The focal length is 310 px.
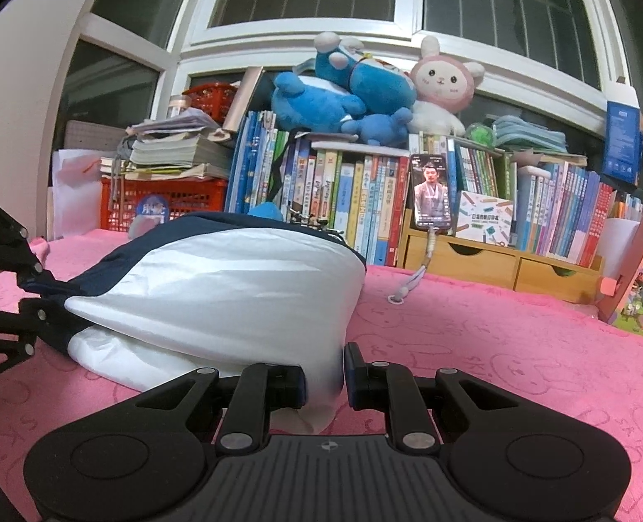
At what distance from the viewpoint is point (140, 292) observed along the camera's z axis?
16.1 cm

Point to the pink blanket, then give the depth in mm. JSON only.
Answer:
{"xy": [509, 348], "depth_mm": 284}

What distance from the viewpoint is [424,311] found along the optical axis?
0.375 m

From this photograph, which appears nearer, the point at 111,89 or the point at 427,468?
the point at 427,468

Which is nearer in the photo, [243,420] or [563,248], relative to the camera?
[243,420]

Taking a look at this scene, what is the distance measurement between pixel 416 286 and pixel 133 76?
91.4 cm

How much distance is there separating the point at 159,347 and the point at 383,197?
53.6 centimetres

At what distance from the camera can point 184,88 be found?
799mm

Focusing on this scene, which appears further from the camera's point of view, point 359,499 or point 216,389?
point 216,389

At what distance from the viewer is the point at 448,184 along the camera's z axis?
578mm

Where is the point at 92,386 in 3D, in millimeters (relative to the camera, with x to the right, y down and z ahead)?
(-142, 75, 141)

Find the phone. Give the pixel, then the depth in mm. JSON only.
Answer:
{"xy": [432, 192], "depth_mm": 573}

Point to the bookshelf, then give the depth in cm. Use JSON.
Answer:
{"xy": [364, 198], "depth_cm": 61.6}

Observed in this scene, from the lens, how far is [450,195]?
0.571 metres

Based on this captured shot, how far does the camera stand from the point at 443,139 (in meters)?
0.592

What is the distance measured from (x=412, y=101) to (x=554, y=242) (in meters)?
0.433

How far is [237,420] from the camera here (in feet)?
0.205

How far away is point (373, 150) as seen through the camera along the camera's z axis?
0.582 meters

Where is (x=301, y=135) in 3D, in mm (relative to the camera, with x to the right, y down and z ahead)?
(-41, -251, 590)

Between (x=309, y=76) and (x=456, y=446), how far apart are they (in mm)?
690
